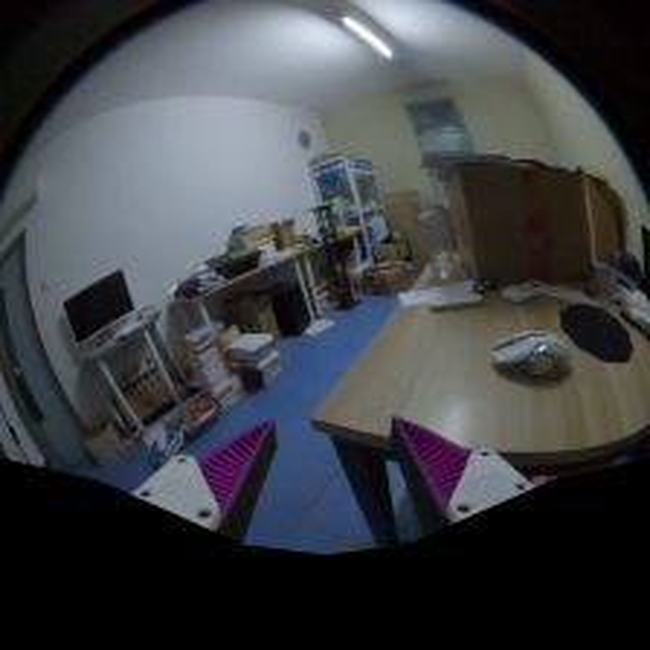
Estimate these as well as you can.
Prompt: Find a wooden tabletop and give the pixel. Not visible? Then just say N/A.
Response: column 436, row 378

